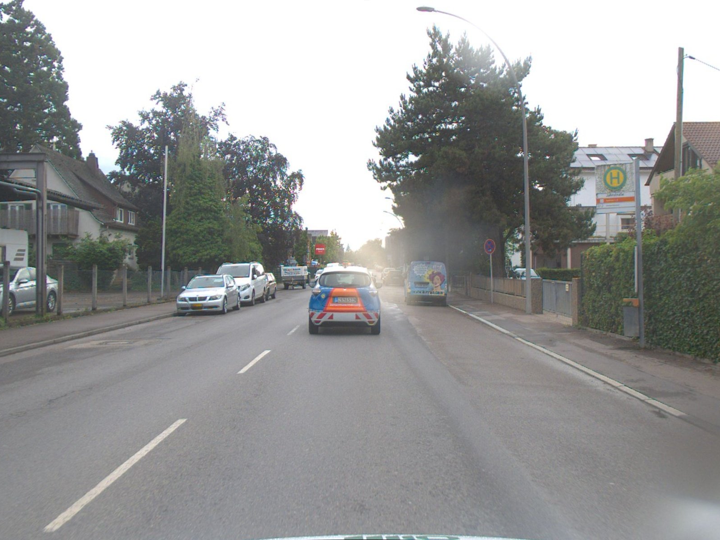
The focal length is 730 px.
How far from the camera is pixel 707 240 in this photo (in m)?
11.5

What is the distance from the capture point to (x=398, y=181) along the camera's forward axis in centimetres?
3726

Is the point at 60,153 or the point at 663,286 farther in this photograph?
the point at 60,153

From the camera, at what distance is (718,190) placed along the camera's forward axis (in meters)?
11.5

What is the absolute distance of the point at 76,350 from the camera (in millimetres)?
14777

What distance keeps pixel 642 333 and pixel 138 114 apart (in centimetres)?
5455

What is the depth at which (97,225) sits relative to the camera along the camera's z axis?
5013cm

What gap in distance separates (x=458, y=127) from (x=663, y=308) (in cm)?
2125

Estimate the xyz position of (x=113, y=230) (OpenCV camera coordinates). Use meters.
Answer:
(-17.78, -2.75, 52.47)

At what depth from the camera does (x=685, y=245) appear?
12270 mm

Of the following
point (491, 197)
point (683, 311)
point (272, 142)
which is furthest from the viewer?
point (272, 142)

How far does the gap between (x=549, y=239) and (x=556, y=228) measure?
12.4ft

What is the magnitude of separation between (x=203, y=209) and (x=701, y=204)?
3432cm

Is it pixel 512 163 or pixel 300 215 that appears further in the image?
pixel 300 215

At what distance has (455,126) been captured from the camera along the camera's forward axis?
33622 millimetres

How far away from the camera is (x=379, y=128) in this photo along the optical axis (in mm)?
36898

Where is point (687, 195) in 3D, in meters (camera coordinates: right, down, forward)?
(5.84, -1.26, 12.91)

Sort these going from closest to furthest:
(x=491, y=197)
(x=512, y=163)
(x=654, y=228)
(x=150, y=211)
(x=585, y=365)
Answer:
(x=585, y=365), (x=654, y=228), (x=512, y=163), (x=491, y=197), (x=150, y=211)

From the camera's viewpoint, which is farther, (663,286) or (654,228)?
(654,228)

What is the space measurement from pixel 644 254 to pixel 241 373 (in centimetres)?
815

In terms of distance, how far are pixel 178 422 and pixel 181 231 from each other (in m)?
35.7

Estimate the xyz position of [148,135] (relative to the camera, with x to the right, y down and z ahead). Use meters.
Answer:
(-17.89, -10.83, 61.36)

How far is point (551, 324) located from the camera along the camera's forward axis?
63.8 feet
